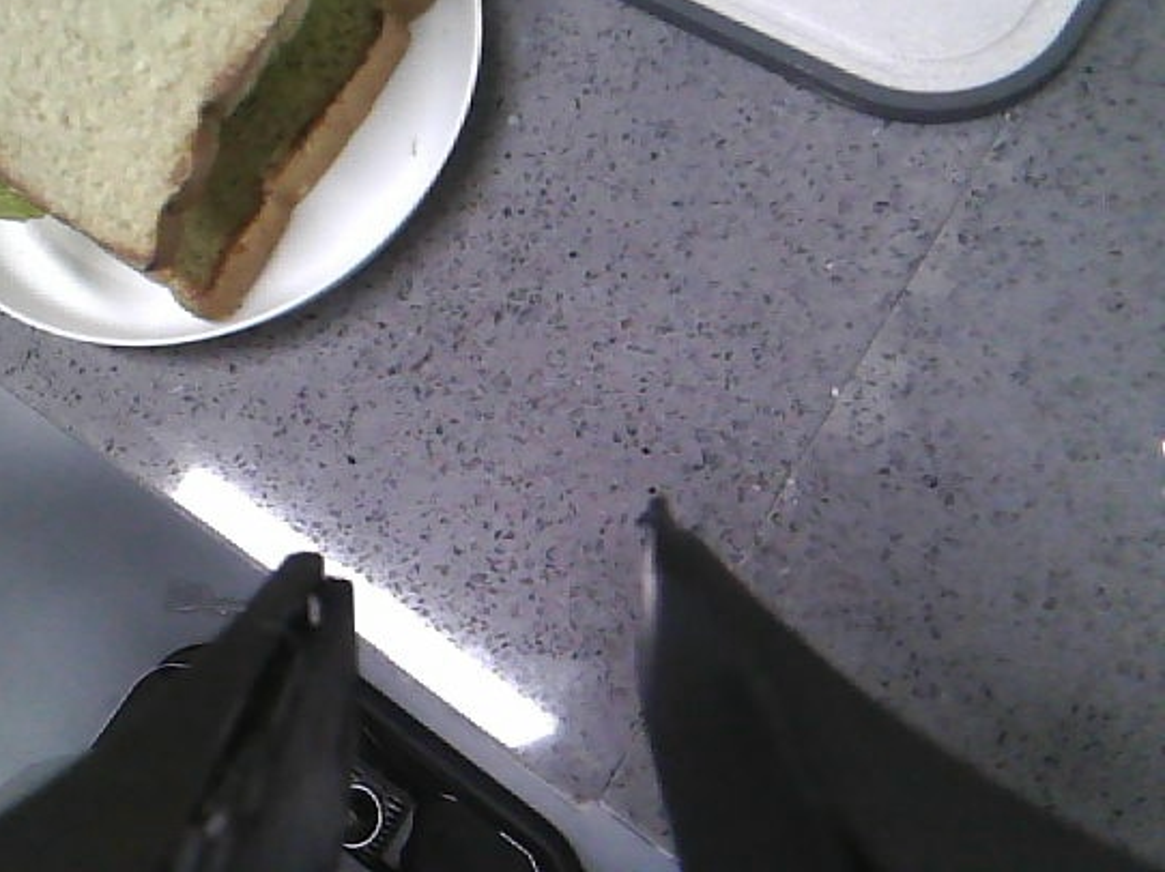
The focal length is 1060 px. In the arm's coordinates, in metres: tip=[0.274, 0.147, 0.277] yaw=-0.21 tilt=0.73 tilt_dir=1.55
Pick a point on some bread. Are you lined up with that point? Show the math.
Bread: pixel (321, 82)
Where the gripper would land if lowered vertically: (601, 682)
Offset right in the picture ≈ -0.069 m
Offset up in the picture ≈ 0.165 m
Picture right, in the arm's axes = (cos(yaw), sin(yaw)) = (cos(-0.21), sin(-0.21)) = (0.978, -0.208)
Picture up, in the arm's axes = (-sin(yaw), cos(yaw)) = (0.208, 0.978)
Move = offset right * picture right + offset up * picture up = -0.069 * (0.978, -0.208) + 0.165 * (0.208, 0.978) = (-0.033, 0.176) m
Target = tip + move = (0.274, 0.147) + (-0.033, 0.176) = (0.241, 0.323) m
Length of the move = sqrt((-0.033)^2 + 0.176^2) = 0.179 m
Lined up (within 0.02 m)? 0.179 >= 0.02, so no
